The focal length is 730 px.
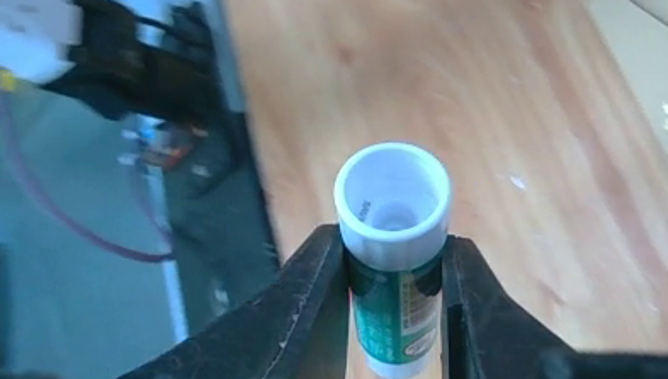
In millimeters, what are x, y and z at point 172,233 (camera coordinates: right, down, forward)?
(-146, 40, 698)

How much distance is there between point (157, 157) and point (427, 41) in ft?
1.038

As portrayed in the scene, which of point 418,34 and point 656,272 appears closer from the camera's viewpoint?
point 656,272

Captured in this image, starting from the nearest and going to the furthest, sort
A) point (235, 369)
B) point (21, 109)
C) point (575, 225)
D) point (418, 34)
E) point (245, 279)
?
point (235, 369), point (575, 225), point (418, 34), point (245, 279), point (21, 109)

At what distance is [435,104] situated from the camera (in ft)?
1.685

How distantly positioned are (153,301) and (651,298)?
467 millimetres

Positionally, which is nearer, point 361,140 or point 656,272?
point 656,272

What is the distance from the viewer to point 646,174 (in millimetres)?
395

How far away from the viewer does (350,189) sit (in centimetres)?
12.4

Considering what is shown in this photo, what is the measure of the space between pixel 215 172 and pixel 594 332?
378mm

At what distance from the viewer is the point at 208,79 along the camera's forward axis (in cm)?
69.2

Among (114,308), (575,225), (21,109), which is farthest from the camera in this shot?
(21,109)

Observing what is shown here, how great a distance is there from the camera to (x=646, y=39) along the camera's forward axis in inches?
16.01

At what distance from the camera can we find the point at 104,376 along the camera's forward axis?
73.6 cm

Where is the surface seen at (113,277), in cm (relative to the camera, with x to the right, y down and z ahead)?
(-21.5, 8.6, 75.7)

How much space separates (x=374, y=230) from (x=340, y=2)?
20.13 inches

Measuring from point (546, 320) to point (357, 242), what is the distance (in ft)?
1.099

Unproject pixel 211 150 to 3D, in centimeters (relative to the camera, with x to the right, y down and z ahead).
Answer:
(-10.8, -3.6, 67.6)

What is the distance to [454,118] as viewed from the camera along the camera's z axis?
0.500 meters

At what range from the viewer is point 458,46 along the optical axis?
50.8cm

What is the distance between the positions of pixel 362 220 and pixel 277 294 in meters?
0.024

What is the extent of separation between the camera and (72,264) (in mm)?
818

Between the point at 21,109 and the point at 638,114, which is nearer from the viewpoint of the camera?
the point at 638,114
